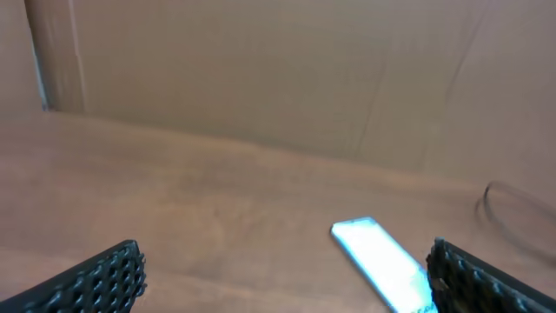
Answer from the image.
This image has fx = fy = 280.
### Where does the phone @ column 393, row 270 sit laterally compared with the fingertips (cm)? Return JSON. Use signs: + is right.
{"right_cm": 14.0}

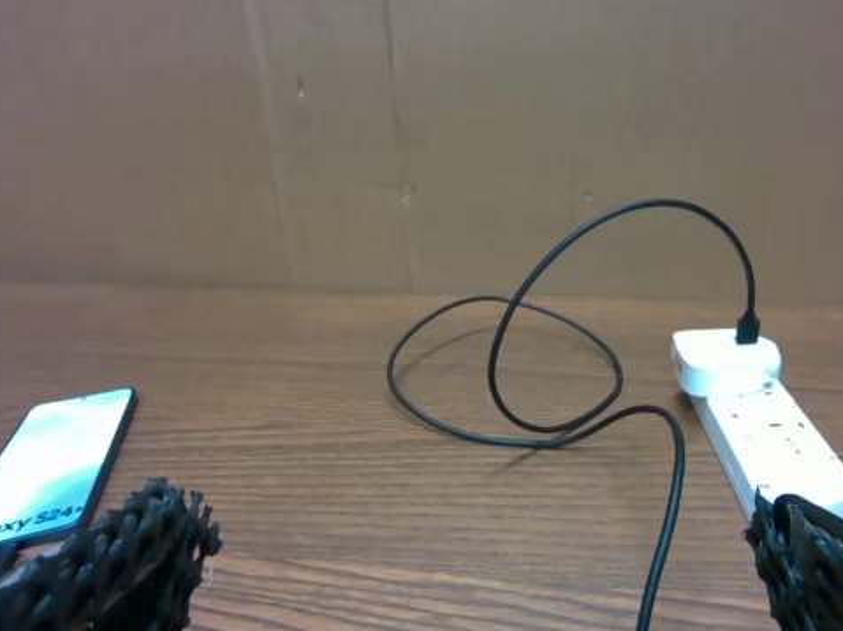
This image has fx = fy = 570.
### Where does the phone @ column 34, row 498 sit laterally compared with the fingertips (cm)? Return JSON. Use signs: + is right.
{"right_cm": -28.7}

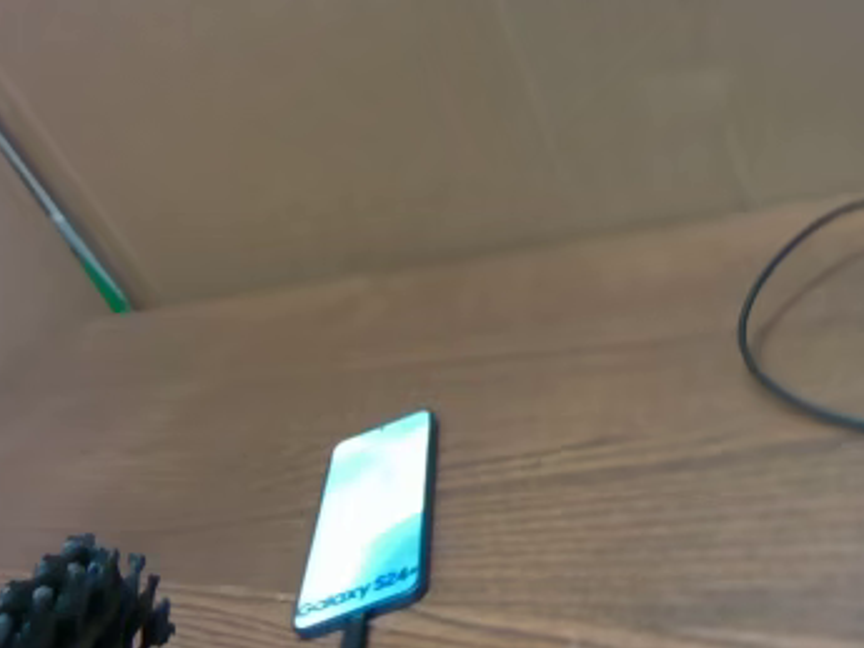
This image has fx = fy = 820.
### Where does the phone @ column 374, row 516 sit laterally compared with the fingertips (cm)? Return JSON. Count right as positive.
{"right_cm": -10.7}

